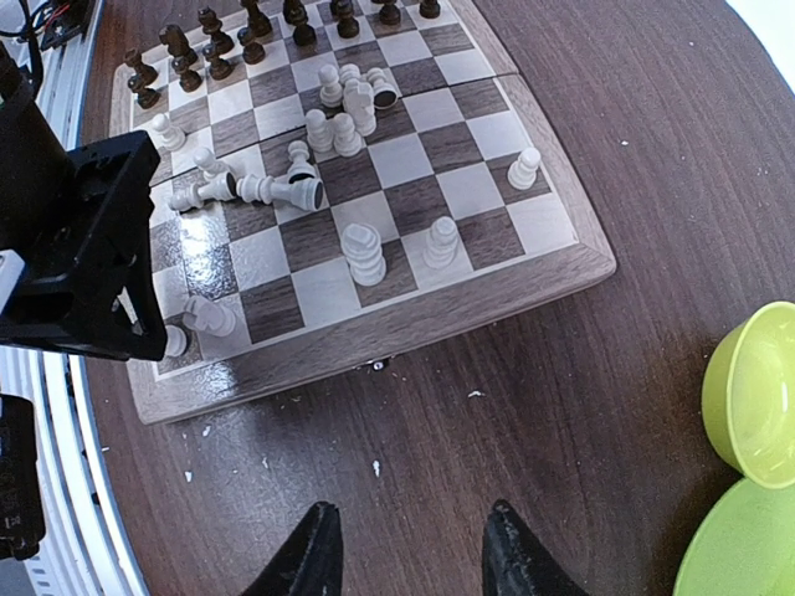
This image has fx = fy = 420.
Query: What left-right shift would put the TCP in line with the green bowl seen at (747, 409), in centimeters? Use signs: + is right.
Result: 23.0
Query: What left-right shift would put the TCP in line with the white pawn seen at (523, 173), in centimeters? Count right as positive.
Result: 6.2
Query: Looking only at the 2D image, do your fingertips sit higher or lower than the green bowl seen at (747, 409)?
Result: lower
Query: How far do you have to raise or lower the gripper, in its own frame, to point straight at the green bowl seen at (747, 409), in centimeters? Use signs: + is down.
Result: 6.9
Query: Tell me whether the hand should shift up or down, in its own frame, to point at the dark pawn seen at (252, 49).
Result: up
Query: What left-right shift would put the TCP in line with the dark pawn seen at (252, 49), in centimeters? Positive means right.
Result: -10.6
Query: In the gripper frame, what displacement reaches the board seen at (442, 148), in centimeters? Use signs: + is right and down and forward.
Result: [2.0, -7.1, 18.5]
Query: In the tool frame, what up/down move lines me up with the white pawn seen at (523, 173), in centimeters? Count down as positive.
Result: -6.1
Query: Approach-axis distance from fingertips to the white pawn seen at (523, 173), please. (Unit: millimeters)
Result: 162
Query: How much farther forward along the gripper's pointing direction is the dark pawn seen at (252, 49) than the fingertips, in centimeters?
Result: 22.7
